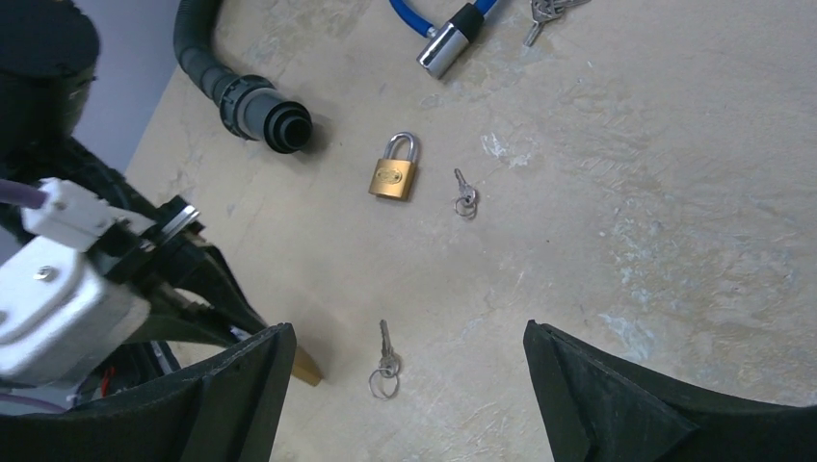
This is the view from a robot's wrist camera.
**Question:** Along the line the hand is pointing, how far ahead of the fingertips does the key at pixel (385,359) lie (inches)? Reply in plain English.
**Answer:** Along where the gripper points, the separation between its tips and the key at pixel (385,359) is 3.5 inches.

**Question:** Along the line the hand is pointing, how far ahead of the fingertips does the smaller brass padlock at pixel (393,177) lie (inches)? Reply in plain English.
**Answer:** Along where the gripper points, the separation between its tips and the smaller brass padlock at pixel (393,177) is 8.0 inches.

**Question:** is the key at pixel (385,359) more right than the gripper fingers
**Answer:** no

